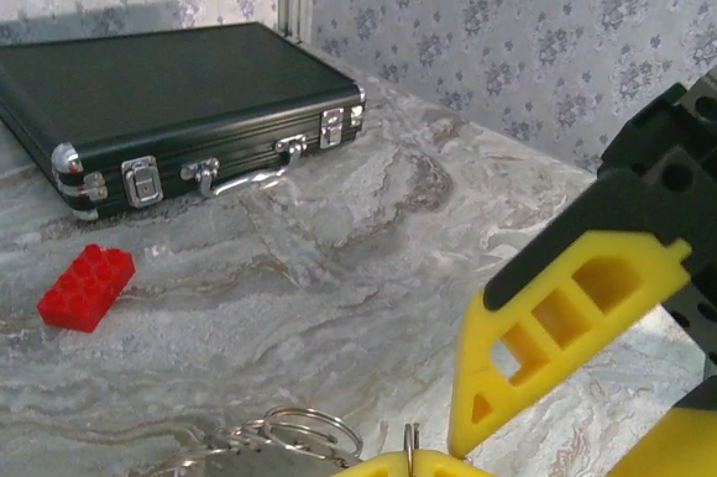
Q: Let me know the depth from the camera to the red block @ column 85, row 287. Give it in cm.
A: 32.4
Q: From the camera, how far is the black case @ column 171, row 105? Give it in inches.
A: 16.3
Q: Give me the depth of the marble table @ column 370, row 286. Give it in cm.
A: 40.8
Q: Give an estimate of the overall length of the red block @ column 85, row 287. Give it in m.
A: 0.066
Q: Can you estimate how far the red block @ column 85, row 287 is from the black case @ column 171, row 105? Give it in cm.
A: 18.2
